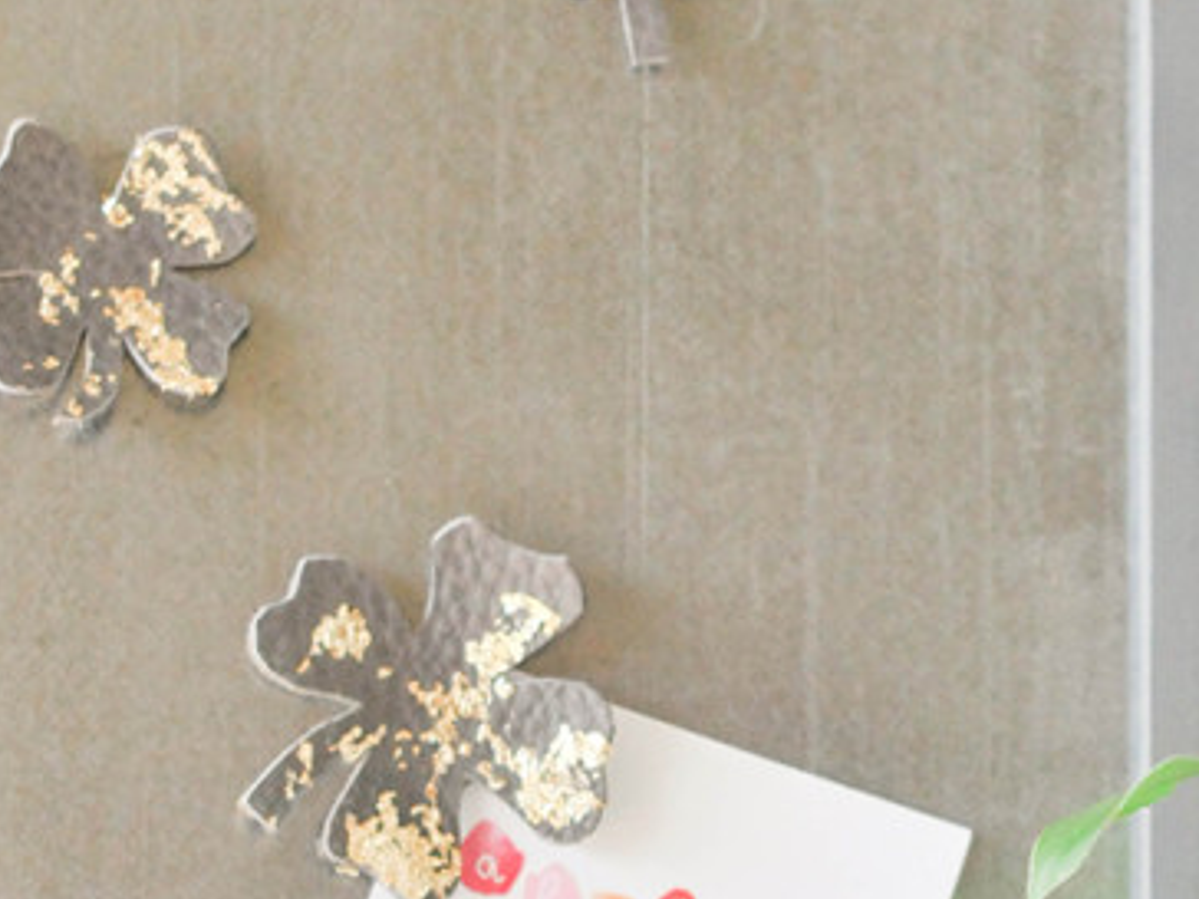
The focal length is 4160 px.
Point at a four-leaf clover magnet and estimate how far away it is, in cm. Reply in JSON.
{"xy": [433, 706], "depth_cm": 58.0}
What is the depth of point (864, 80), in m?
0.589
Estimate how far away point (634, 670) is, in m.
0.584
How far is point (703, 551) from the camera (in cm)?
58.5
